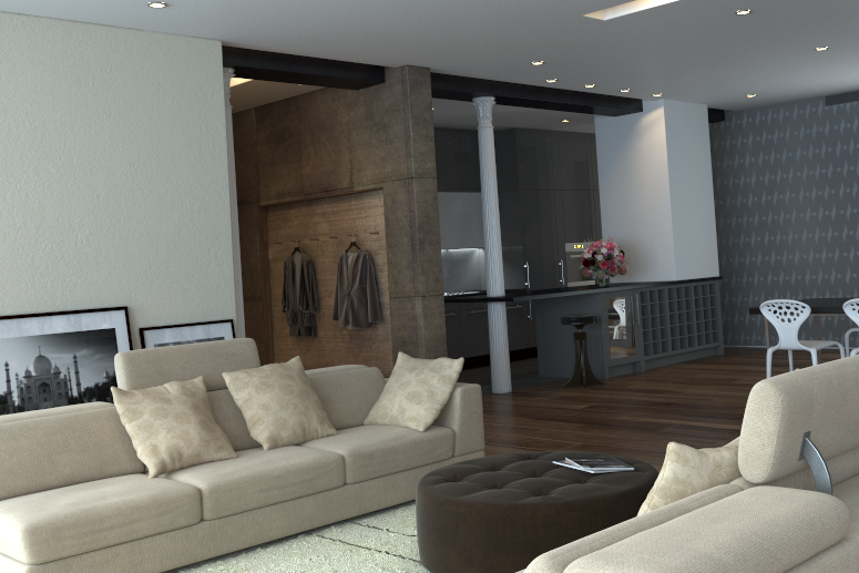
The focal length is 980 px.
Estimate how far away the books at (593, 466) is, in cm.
426.7
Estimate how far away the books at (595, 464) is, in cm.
427.3
